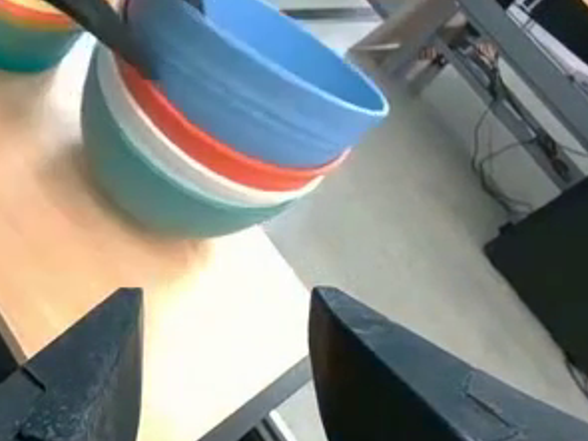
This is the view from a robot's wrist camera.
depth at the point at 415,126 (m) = 3.11
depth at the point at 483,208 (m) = 2.97
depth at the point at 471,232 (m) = 2.79
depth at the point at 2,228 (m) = 0.33
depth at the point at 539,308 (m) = 2.65
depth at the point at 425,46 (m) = 3.30
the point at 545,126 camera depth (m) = 3.12
